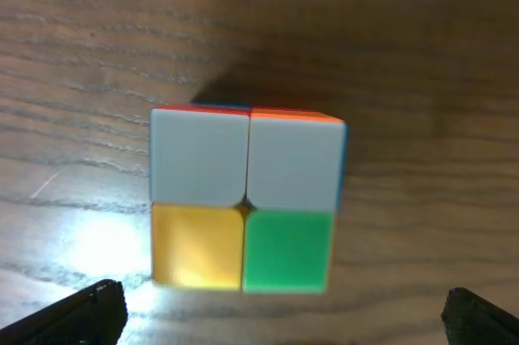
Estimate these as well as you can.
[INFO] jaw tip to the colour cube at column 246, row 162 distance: 0.04 metres.
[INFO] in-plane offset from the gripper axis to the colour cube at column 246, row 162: 0.01 metres left, 0.04 metres up.
